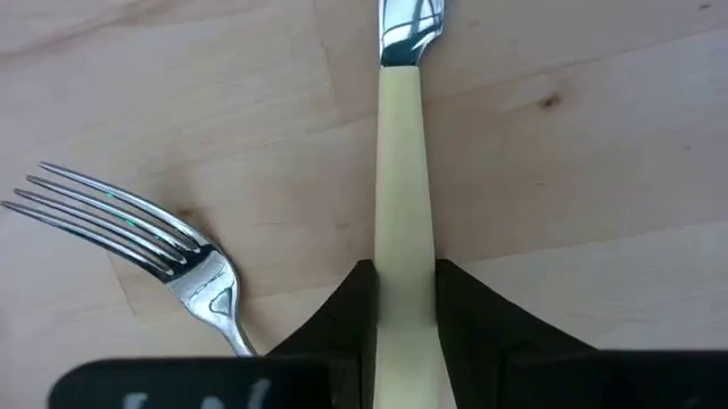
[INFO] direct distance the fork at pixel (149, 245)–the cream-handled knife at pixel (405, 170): 84 mm
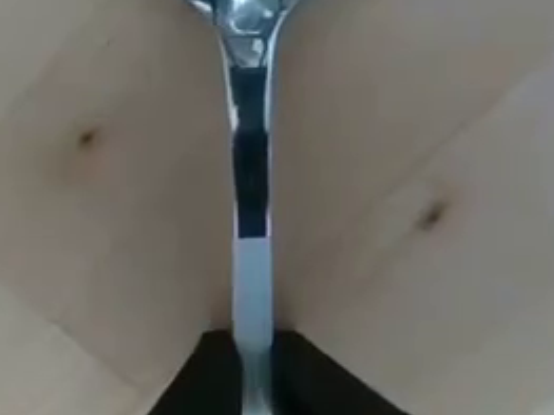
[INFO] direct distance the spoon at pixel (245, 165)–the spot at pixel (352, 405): 31 mm
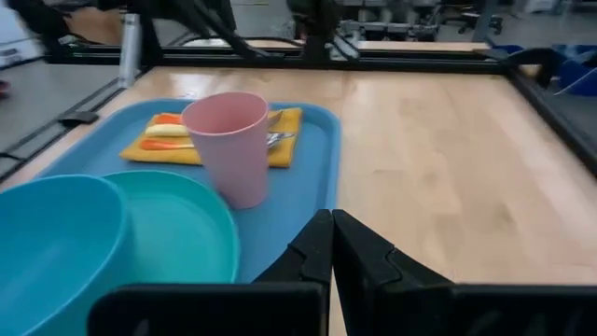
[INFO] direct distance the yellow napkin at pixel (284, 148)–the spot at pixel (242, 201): 105 mm
